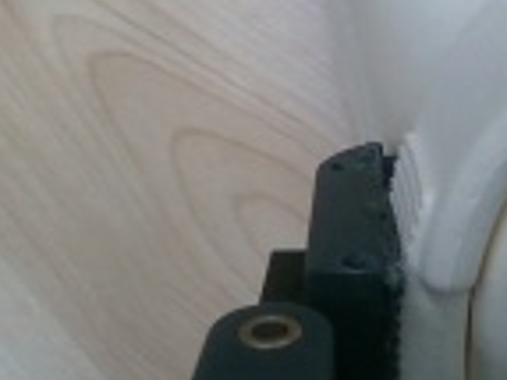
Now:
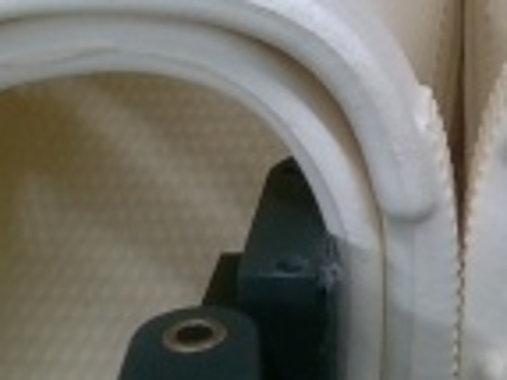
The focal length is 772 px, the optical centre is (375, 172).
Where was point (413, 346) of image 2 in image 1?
out of view
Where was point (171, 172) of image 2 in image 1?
out of view
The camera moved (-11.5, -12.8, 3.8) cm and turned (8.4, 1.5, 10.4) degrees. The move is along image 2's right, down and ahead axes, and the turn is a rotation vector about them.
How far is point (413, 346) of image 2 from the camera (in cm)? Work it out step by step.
In image 1: out of view, so can't triangulate
Depth by eye ~ 8.3 cm
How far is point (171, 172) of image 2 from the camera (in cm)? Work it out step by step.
In image 1: out of view, so can't triangulate
Depth by eye ~ 18.7 cm
